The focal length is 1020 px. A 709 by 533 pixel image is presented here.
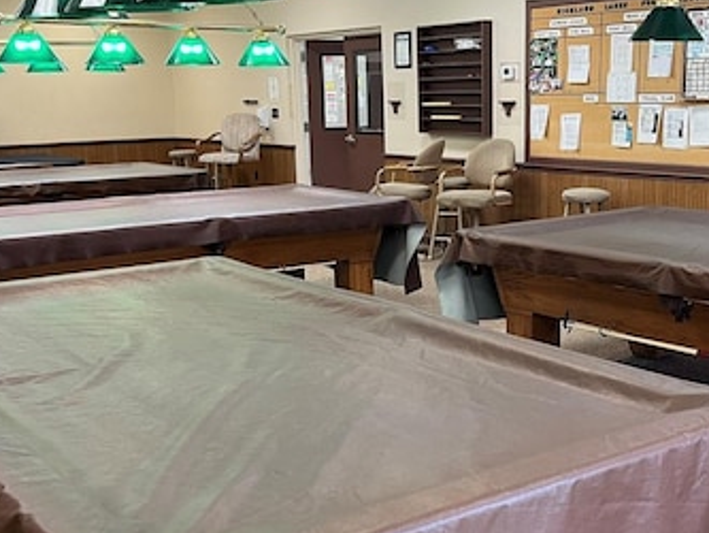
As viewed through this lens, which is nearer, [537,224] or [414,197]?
[537,224]

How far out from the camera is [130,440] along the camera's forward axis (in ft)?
6.51

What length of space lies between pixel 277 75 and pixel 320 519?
9789mm

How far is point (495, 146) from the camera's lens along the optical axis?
8.15 m

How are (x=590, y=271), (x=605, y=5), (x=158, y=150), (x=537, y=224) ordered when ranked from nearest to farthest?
(x=590, y=271) < (x=537, y=224) < (x=605, y=5) < (x=158, y=150)

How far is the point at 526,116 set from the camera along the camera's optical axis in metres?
8.03

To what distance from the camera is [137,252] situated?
4.84m

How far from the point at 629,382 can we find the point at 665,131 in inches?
206

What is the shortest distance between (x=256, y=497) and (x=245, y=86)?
33.5 feet

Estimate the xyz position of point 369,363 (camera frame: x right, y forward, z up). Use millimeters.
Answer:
(37, 2465, -234)

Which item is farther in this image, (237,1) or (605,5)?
(605,5)

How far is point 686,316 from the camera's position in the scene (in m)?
3.73

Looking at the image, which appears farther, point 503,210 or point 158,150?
point 158,150

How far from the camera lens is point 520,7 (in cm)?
796

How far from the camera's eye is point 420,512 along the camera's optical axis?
59.8 inches

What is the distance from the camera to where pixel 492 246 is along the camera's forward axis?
442 cm

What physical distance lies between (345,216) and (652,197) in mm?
2739

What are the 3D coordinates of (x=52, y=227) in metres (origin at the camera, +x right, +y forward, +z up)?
(-1.45, 5.00, 0.19)

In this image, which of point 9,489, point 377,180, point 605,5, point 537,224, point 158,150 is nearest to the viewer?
point 9,489

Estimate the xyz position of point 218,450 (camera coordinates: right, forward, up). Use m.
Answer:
(-0.25, 1.91, -0.34)

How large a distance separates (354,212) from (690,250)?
6.41 ft

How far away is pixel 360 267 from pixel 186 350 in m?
2.97

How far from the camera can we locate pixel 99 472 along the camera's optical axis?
180 centimetres
